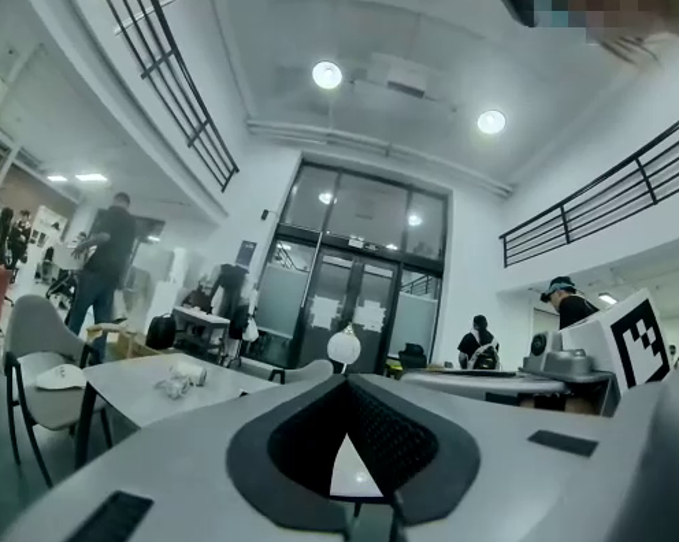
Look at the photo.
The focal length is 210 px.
Q1. Does the camera see the point at (241, 101) at a greater distance than the point at (311, 122)?
A1. No

Q2. How far is the point at (166, 149) from me, looking through this camera?
A2. 192 centimetres

Q3. For this image, is the camera closer to the point at (236, 266) or not, when compared with the point at (342, 248)?
A3. Yes

Q4. Guess how far the point at (512, 225) is from the lens.
A4. 356 centimetres

Q5. Is the point at (475, 308) more than 100 centimetres from where the picture was taken?
A5. Yes

Q6. How distant is the point at (311, 122) from the point at (512, 225)?
A6. 487 centimetres

